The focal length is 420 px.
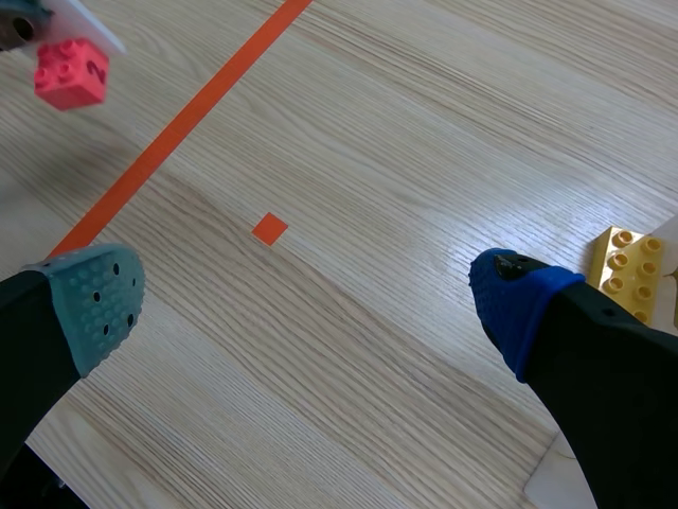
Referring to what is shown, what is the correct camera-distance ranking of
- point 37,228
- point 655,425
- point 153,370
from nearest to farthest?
point 655,425 < point 153,370 < point 37,228

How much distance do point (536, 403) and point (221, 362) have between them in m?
0.205

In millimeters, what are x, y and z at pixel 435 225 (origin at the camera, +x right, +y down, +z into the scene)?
(65, -19, 297)

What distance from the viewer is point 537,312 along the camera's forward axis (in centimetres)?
8.5

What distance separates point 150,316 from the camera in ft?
0.949

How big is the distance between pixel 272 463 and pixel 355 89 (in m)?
0.280

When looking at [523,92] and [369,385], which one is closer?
[369,385]

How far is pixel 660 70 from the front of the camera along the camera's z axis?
32.3 cm

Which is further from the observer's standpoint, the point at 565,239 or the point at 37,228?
the point at 37,228

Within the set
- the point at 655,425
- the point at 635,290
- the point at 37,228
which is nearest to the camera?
the point at 655,425

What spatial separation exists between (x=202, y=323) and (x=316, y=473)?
0.123 meters

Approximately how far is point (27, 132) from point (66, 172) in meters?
0.058

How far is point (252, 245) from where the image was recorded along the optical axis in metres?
0.300

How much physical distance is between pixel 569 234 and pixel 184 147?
29.6 cm

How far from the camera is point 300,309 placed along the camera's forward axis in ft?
0.935

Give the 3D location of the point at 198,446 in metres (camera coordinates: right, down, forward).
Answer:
(-0.094, 0.124, 0.263)

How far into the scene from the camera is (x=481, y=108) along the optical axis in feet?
1.058

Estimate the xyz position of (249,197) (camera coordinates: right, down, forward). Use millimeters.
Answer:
(-72, -41, 311)

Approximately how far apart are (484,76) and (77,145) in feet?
1.095

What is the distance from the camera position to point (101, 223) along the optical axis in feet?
1.021

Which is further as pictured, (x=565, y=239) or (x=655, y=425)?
(x=565, y=239)

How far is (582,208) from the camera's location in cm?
29.5

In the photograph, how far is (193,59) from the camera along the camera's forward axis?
1.154 ft
